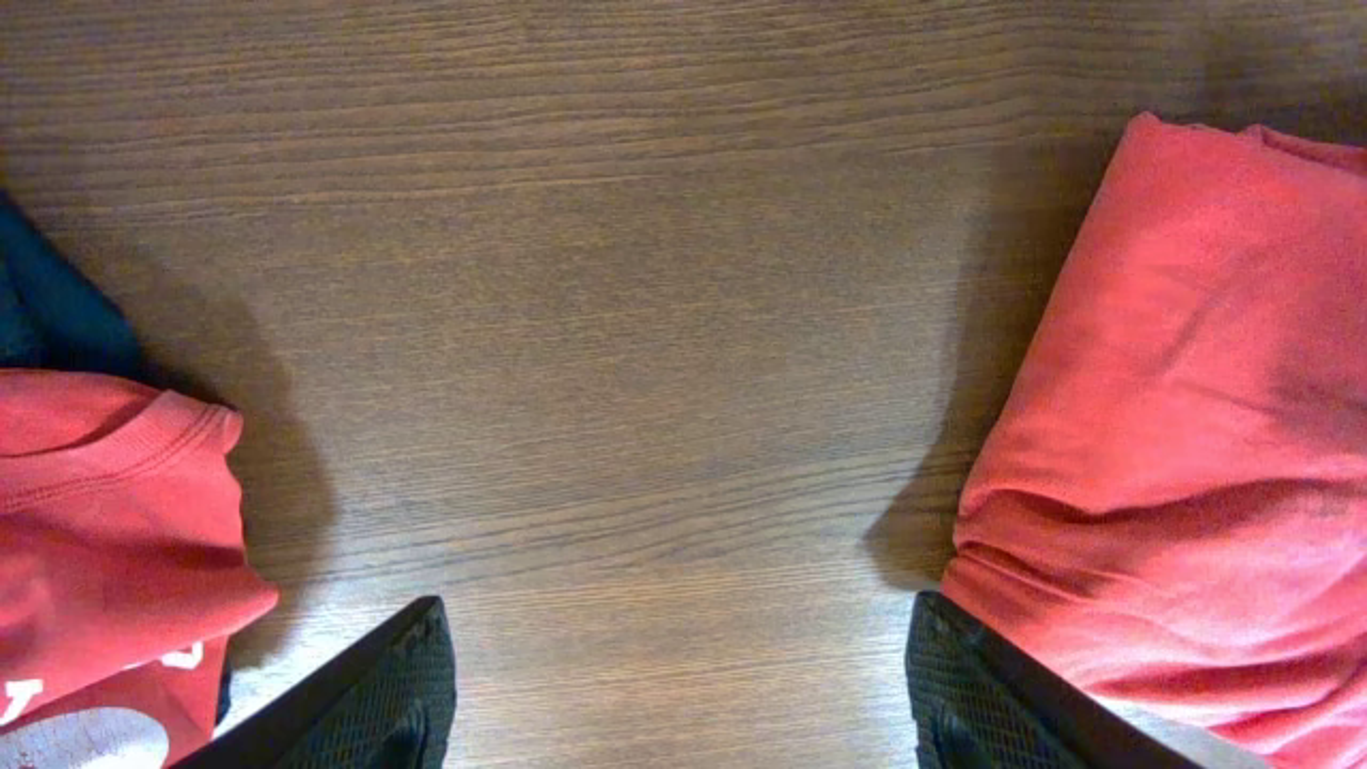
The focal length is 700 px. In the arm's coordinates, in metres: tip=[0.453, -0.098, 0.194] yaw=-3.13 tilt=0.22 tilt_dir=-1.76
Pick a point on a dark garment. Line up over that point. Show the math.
Dark garment: pixel (65, 327)
Going straight down, the gripper lands at: (662, 352)
Offset right in the image ~ -0.227 m
Offset up in the image ~ 0.013 m
Image right, in the arm's axes = (cos(yaw), sin(yaw)) = (cos(-3.13), sin(-3.13)) = (-1.000, -0.012)
Image up, in the arm's axes = (-sin(yaw), cos(yaw)) = (0.012, -1.000)
Move = offset right * image right + offset up * image up = -0.227 * (-1.000, -0.012) + 0.013 * (0.012, -1.000) = (0.227, -0.010) m
Target = tip + move = (0.453, -0.098) + (0.227, -0.010) = (0.680, -0.108) m
Length of the move = sqrt(0.227**2 + (-0.010)**2) = 0.227 m
Lined up before the move (within 0.02 m)? 0.227 >= 0.02, so no
